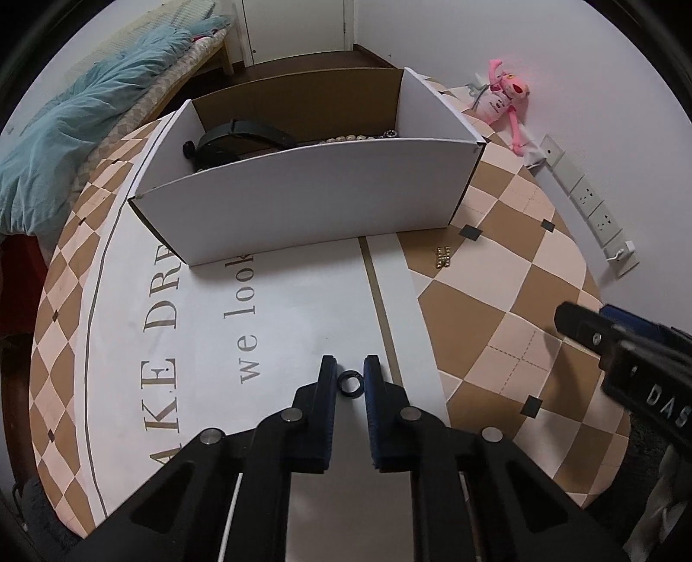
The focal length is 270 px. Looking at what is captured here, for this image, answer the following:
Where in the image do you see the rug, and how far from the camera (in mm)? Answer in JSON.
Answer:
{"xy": [303, 311], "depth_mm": 144}

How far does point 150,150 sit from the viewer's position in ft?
0.762

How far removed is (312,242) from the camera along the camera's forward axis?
0.528 ft

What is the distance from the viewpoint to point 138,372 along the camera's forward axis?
126mm

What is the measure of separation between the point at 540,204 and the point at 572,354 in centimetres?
13.5

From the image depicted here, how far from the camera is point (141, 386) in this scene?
0.122 metres

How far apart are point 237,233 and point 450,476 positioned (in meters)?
0.147

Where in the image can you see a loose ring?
(349, 381)

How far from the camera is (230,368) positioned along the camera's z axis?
13.0cm

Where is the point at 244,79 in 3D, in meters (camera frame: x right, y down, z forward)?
(-0.751, -1.547, 1.339)

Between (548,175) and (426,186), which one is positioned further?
(548,175)

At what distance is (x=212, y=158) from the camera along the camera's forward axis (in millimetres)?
155

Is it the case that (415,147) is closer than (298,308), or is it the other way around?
(415,147)

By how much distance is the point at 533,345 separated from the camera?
13.3 centimetres

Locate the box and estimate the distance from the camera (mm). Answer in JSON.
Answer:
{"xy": [312, 208], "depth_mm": 133}

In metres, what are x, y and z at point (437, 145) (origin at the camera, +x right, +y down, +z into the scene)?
(0.041, -0.069, 0.104)

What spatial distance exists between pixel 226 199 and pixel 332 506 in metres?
0.160

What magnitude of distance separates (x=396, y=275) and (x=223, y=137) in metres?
0.149

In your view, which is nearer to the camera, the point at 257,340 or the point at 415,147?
the point at 415,147

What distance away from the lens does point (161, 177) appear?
0.380 feet
